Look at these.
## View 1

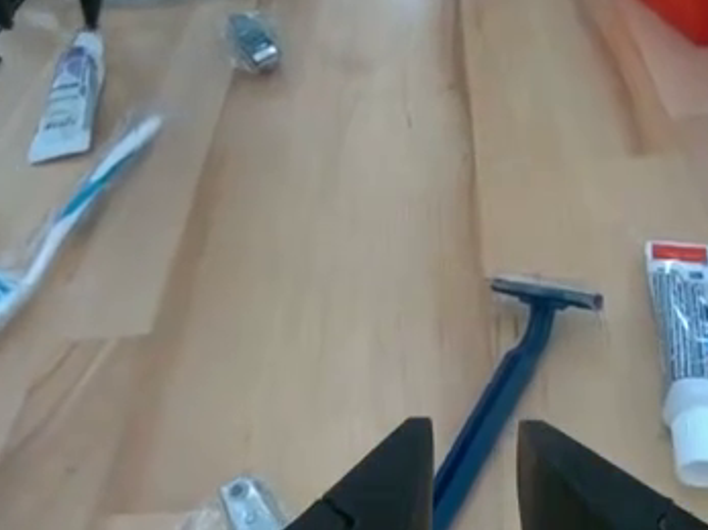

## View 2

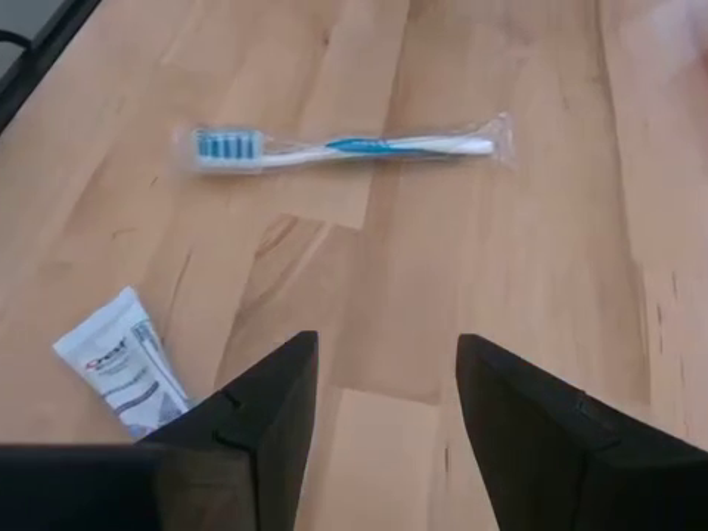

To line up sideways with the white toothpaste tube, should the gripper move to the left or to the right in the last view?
Left
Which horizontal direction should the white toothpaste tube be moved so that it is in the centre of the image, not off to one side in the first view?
Left
